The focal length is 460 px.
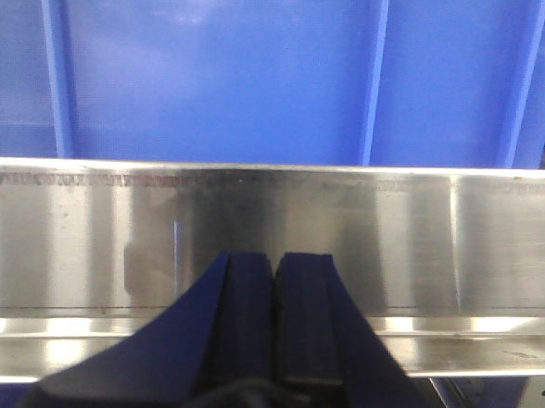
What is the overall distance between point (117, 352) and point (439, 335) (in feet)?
0.573

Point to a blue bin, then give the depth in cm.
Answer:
[221,68], 19.3 cm

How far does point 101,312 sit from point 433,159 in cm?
17.3

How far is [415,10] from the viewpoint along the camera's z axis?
19.9 centimetres

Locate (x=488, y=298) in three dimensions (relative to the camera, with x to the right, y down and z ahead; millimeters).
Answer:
(98, 43, 212)

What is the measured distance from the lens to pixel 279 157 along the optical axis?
225mm

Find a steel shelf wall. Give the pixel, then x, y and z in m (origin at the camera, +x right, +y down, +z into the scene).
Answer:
(90, 233), at (-0.075, 0.012, 0.190)

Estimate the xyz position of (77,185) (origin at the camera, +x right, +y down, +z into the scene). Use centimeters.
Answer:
(-8.0, -0.8, 18.8)

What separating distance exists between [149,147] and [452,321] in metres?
0.160

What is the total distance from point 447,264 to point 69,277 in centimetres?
16.3

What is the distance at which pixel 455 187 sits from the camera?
0.652ft

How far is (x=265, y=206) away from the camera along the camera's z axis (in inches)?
7.70

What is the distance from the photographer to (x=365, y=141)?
20.9 cm

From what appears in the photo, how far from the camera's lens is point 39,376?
0.128 metres

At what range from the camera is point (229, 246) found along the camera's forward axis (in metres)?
0.142

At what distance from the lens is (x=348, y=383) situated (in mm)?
70
